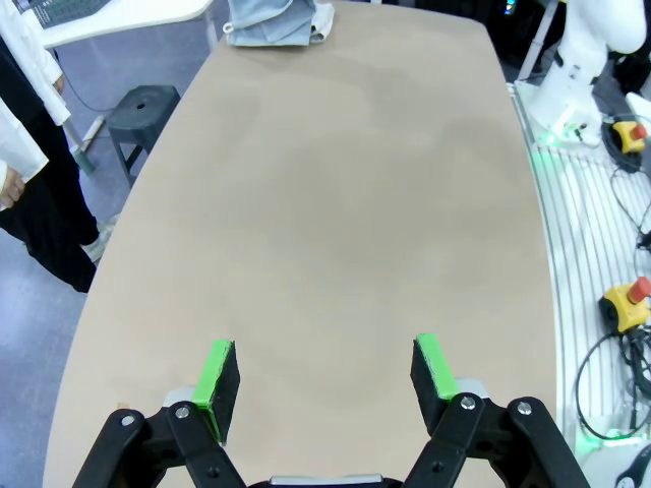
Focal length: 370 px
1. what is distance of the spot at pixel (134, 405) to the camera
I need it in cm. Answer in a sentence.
In this image, the depth of the spot at pixel (134, 405) is roughly 35.4 cm.
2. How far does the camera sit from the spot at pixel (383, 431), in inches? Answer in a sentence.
The camera sees the spot at pixel (383, 431) at a depth of 13.7 in.
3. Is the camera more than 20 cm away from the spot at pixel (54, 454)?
Yes
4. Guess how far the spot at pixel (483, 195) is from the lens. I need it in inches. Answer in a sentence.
Relative to the camera, the spot at pixel (483, 195) sits at a depth of 19.2 in.
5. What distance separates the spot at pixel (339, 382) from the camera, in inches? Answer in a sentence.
Along the camera's viewing axis, the spot at pixel (339, 382) is 14.7 in out.
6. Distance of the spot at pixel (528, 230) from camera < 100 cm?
Yes
